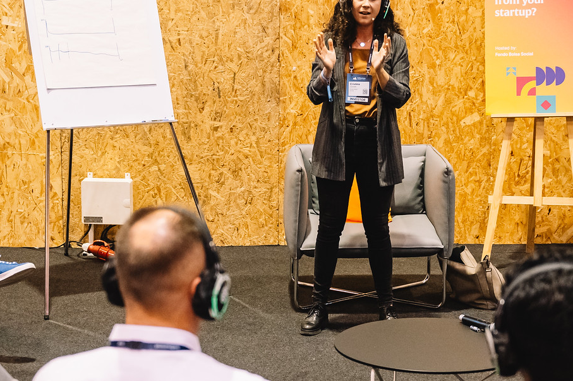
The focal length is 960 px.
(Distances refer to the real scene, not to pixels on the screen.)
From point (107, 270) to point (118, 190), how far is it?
4.05 meters

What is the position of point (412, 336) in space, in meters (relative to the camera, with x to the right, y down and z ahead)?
(0.44, 0.51, 3.30)

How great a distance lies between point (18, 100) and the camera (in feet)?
19.5

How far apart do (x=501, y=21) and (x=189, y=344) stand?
424 centimetres

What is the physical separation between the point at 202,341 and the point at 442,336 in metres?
1.33

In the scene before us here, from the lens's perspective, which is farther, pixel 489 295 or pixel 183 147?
pixel 183 147

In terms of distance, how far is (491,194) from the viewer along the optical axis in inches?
231

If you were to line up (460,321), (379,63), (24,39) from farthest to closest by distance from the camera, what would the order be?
1. (24,39)
2. (379,63)
3. (460,321)

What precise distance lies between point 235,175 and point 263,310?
1547 mm

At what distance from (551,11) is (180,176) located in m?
2.46

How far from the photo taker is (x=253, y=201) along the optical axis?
614 cm

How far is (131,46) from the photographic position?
4908 millimetres

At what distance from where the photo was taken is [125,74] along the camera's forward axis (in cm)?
489

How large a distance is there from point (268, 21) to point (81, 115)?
165cm

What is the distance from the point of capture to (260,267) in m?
5.58

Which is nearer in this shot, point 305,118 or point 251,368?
point 251,368

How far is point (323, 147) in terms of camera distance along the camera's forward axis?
14.2ft

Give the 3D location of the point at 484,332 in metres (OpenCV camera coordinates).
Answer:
(0.69, 0.50, 3.30)

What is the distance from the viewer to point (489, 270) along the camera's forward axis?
192 inches

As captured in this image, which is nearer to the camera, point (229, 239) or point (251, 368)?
point (251, 368)

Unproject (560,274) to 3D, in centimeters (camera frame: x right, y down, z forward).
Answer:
(46, 14, 158)

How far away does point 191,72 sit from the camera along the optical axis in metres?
5.98

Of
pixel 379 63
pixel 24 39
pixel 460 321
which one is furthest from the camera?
pixel 24 39
